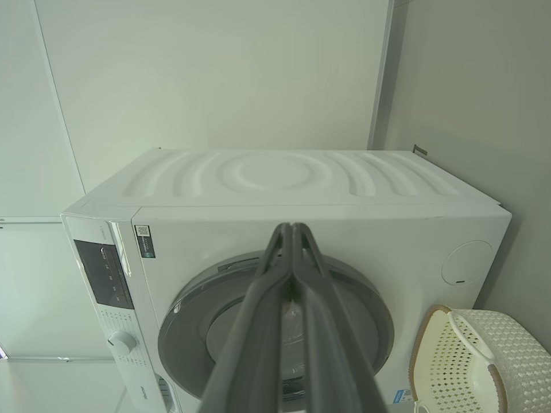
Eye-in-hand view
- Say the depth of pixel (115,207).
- 47.9 centimeters.
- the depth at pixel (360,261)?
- 51.8 centimeters.
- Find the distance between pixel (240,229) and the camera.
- 48.0 centimeters.
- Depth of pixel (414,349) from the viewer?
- 61.7 centimeters.
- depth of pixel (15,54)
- 98.4 centimeters.
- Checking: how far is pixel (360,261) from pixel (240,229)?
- 22.9 centimeters.
